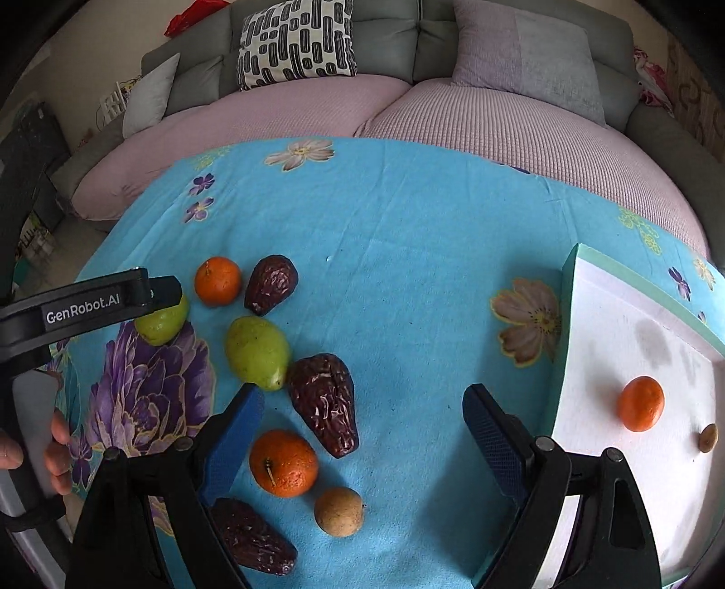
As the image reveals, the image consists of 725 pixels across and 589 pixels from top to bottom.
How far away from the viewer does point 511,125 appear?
1.043 feet

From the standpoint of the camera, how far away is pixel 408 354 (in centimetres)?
16.1

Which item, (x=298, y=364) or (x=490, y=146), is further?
(x=490, y=146)

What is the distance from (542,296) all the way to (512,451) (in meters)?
0.15

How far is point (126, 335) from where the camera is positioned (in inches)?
7.22

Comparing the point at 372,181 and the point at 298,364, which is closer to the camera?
the point at 298,364

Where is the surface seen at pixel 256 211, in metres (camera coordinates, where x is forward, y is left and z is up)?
(0.244, 0.101, 0.097)

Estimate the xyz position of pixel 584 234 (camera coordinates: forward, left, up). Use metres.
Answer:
(0.196, -0.215, 0.075)

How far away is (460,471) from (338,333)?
109 mm

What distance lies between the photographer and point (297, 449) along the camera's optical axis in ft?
0.39

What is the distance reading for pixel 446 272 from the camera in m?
0.19

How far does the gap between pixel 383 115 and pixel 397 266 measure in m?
0.38

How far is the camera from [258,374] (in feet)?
0.45

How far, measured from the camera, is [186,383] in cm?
15.9

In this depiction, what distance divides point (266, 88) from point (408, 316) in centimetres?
79.5

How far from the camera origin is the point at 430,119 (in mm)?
346

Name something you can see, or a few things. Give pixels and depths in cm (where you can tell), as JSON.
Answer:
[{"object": "tray", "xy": [635, 363]}, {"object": "orange", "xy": [283, 462], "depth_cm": 11.2}]
